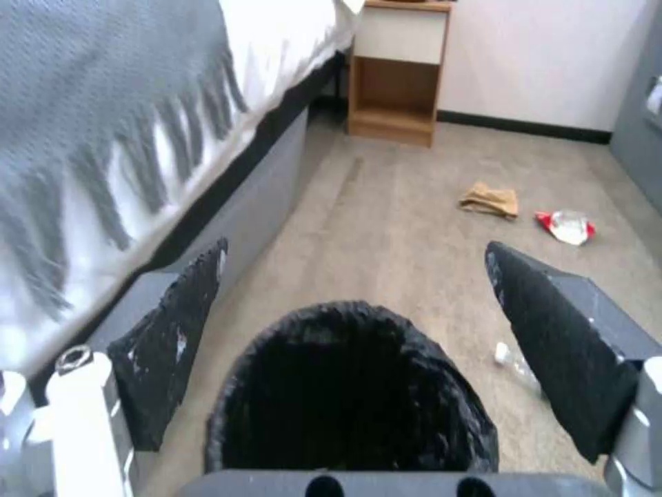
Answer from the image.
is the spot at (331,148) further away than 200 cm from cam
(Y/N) N
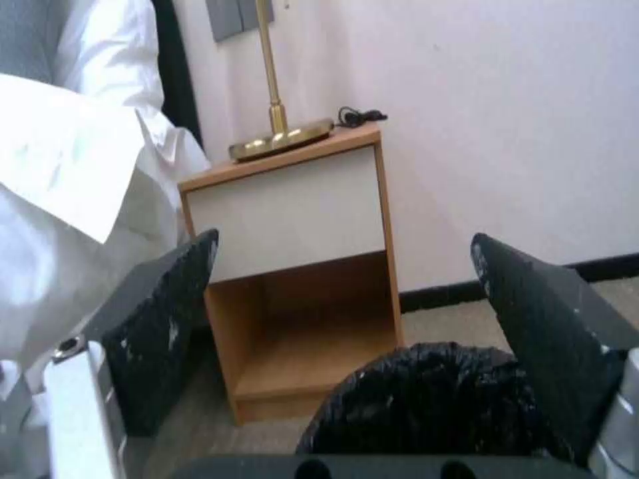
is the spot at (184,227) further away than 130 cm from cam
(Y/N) N
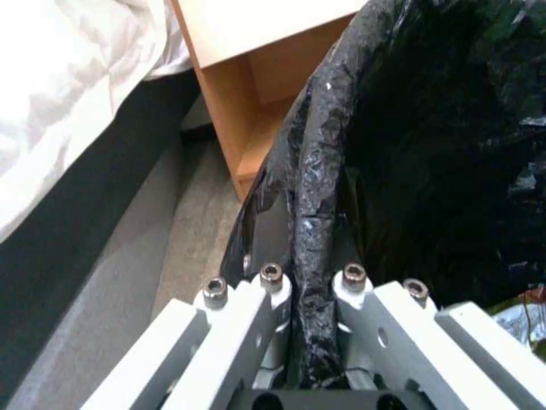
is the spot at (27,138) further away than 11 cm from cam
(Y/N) Y
